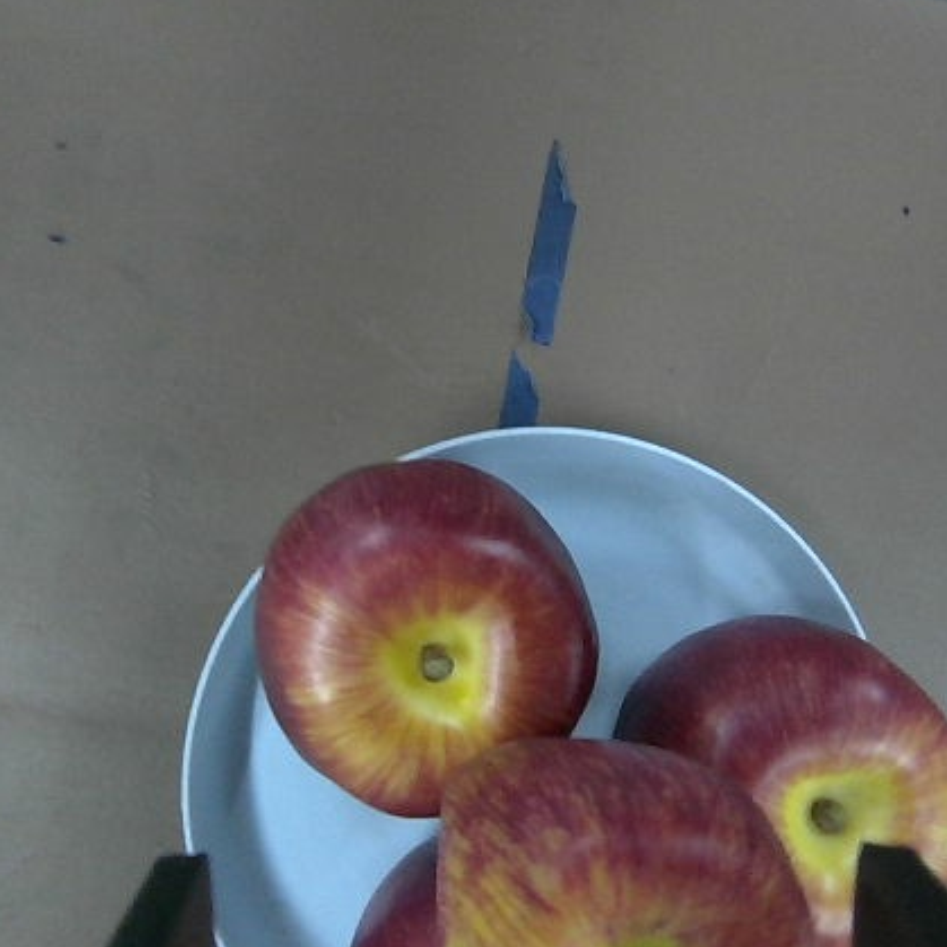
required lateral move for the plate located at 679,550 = Right
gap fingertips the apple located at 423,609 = 6.1 centimetres
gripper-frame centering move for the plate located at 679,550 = 4.7 centimetres right, 3.2 centimetres up
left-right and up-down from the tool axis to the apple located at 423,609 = 1.8 centimetres left, 3.1 centimetres up
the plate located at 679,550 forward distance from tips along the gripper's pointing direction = 12.0 centimetres
